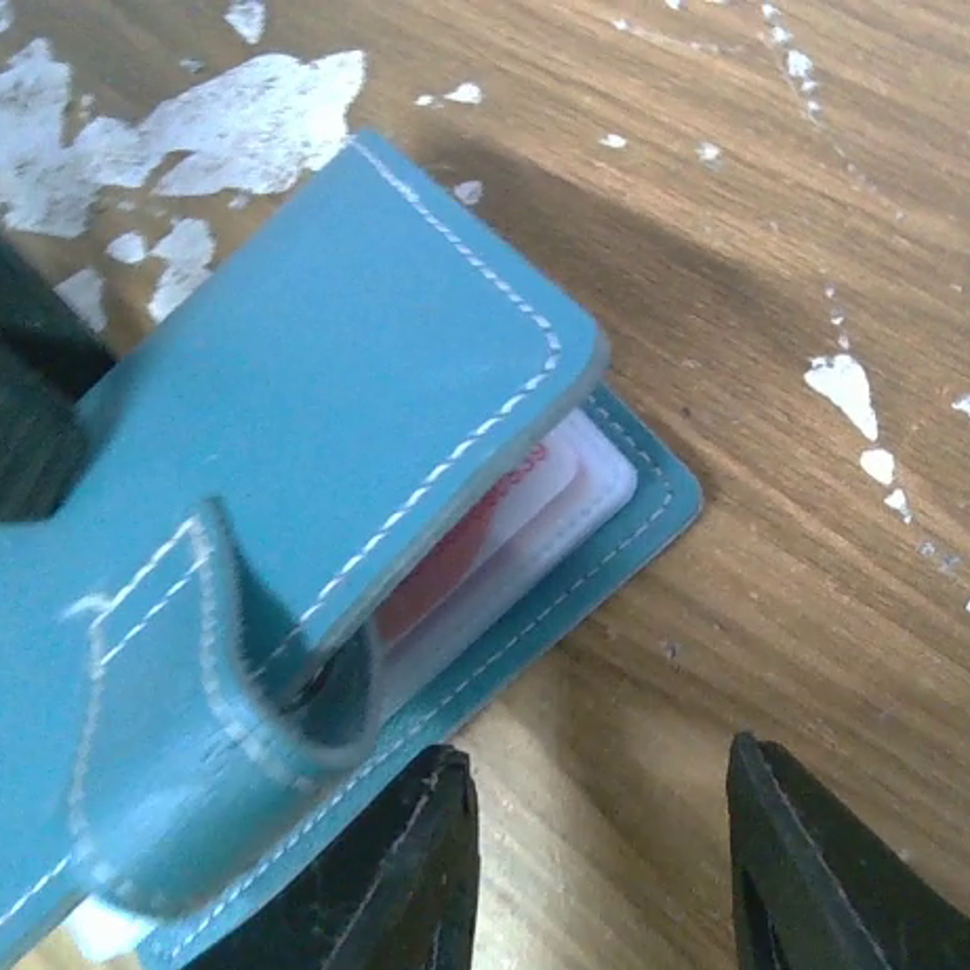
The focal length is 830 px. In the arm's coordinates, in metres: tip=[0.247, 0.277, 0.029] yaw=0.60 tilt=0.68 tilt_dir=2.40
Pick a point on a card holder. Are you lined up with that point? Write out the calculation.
Card holder: at (154, 735)
Where the gripper would land if lowered straight down: (628, 773)
Offset right in the image: about -0.035 m
Offset up in the image: about 0.008 m
Image right, in the arm's axes = (cos(yaw), sin(yaw)) = (cos(0.60), sin(0.60)) = (0.825, 0.565)
Image up, in the arm's axes = (-sin(yaw), cos(yaw)) = (-0.565, 0.825)
Move = offset right * image right + offset up * image up = -0.035 * (0.825, 0.565) + 0.008 * (-0.565, 0.825) = (-0.033, -0.013) m
New position = tip + move = (0.247, 0.277) + (-0.033, -0.013) = (0.214, 0.264) m
Distance to move = sqrt((-0.033)^2 + (-0.013)^2) = 0.035 m
Lined up (within 0.02 m)? 0.035 >= 0.02, so no
